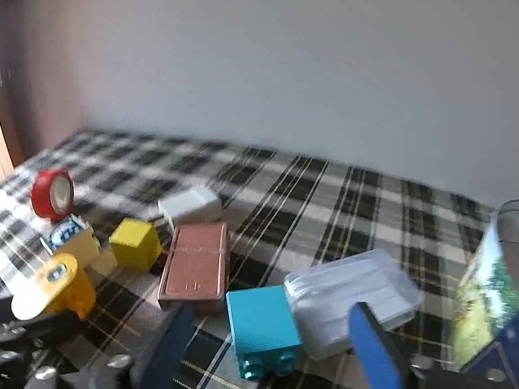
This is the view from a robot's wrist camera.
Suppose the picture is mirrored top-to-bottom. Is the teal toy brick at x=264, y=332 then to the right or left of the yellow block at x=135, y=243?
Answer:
right
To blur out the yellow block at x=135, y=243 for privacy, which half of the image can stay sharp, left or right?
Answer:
right
